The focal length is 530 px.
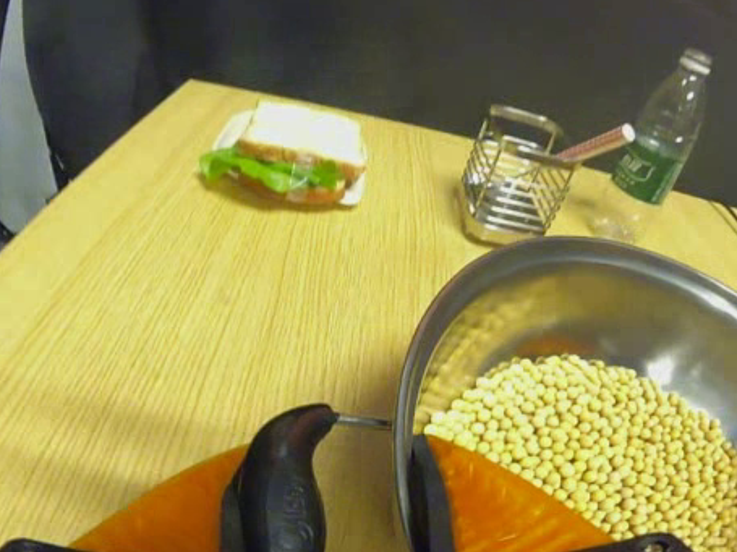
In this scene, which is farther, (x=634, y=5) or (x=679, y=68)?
(x=634, y=5)

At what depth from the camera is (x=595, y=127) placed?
68.8 centimetres

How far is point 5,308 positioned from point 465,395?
0.259 m

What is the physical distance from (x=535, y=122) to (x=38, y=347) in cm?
44.9

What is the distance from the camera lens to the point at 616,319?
277mm

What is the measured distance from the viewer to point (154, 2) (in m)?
0.600

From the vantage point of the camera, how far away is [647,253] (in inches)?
10.57

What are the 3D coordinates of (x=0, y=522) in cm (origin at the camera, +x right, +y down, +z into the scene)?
(-15.4, 13.3, 16.0)

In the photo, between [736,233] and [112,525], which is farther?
[736,233]

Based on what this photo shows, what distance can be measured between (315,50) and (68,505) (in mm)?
665

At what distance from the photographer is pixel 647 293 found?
0.271 meters

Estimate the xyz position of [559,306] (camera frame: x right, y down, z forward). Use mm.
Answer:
(103, 21, 266)

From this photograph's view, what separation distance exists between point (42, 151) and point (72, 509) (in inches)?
29.75

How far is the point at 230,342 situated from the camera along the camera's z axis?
29.0cm

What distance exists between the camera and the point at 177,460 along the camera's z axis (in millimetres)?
222

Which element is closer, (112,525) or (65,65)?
(112,525)

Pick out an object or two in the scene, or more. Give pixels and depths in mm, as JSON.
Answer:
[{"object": "pot", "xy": [642, 318], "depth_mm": 276}]

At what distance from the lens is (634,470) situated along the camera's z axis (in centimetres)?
22.2
